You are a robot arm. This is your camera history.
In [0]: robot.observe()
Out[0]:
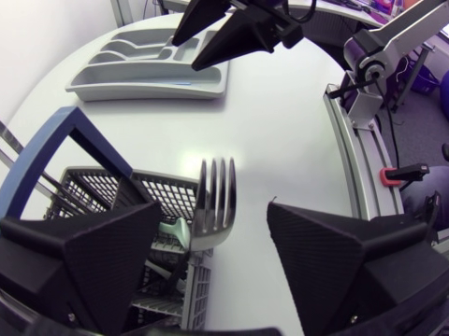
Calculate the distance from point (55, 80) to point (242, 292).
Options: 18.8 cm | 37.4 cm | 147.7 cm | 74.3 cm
74.3 cm
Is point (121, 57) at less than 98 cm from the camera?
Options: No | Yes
Yes
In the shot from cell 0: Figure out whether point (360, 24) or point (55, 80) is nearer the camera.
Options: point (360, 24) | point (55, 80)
point (55, 80)
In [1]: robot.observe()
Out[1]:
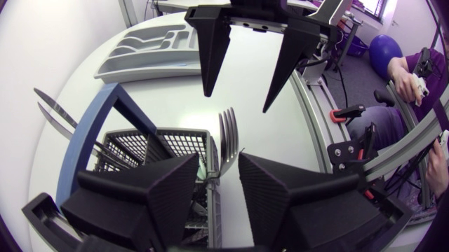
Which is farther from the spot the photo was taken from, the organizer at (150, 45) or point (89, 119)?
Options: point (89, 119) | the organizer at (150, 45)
the organizer at (150, 45)
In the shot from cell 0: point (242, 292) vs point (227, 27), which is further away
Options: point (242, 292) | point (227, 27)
point (242, 292)
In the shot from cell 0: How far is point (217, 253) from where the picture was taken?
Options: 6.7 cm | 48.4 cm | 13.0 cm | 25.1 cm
25.1 cm
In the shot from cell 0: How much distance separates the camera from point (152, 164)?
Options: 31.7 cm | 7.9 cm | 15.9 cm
31.7 cm
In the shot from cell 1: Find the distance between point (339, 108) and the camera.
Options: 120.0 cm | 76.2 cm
120.0 cm
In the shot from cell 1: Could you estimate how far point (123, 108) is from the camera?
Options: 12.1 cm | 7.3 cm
12.1 cm
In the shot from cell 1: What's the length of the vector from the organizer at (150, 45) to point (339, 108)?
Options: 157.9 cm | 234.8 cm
157.9 cm
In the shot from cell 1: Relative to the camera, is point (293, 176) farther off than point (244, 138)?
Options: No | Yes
No
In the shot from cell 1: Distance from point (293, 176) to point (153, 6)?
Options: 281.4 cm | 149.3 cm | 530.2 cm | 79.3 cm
149.3 cm
